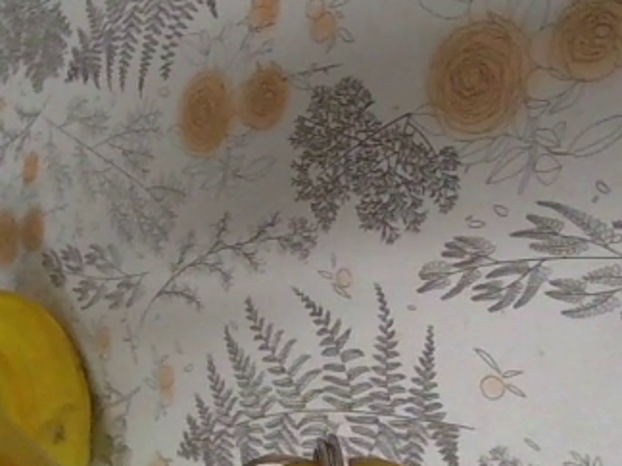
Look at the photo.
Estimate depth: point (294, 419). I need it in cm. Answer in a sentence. Seen from the camera, point (294, 419) lies at a depth of 30.8 cm.
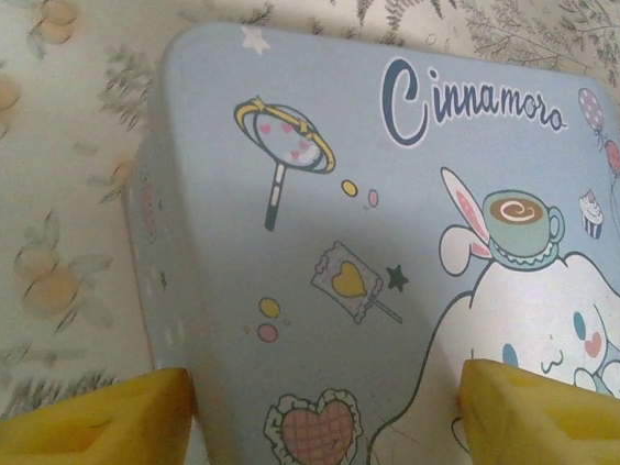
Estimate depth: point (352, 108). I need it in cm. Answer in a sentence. Seen from the camera, point (352, 108) lies at a depth of 9.8 cm.
